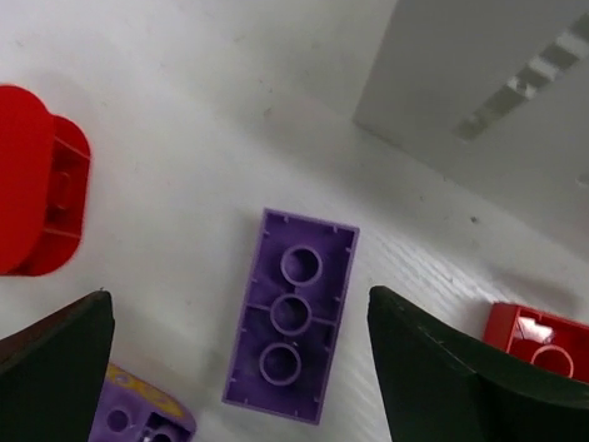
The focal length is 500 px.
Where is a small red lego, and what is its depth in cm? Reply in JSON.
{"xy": [564, 347], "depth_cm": 15.3}
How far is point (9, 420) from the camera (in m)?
0.087
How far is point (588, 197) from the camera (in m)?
0.130
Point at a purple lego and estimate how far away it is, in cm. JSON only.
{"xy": [289, 319], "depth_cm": 15.9}
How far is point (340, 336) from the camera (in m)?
0.176
